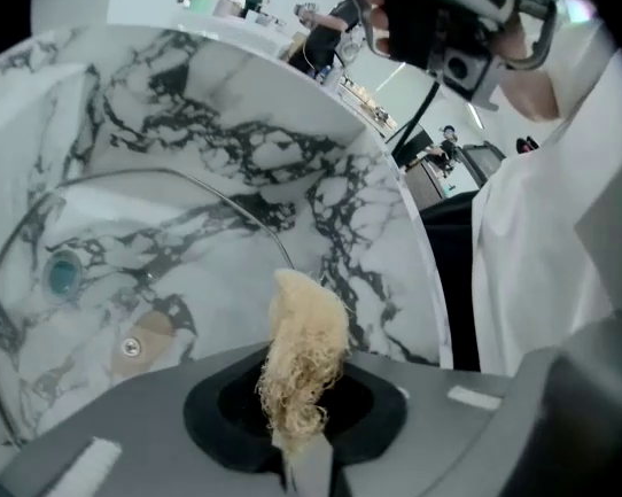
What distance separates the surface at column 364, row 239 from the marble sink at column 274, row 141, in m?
0.160 meters
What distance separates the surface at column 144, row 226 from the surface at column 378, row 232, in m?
0.241 meters
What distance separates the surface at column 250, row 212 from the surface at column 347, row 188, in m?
0.135 meters
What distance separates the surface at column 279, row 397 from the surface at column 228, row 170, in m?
0.265 meters
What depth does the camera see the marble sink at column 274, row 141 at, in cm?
19.4 centimeters
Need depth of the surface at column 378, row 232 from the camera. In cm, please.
13.5 centimeters
